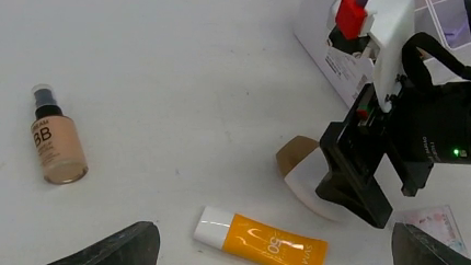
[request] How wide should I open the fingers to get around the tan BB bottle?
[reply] 36 mm.
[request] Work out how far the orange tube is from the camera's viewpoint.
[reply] 376 mm.
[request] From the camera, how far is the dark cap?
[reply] 392 mm.
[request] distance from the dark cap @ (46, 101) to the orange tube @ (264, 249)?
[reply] 242 mm.
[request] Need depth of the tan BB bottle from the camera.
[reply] 366 mm.
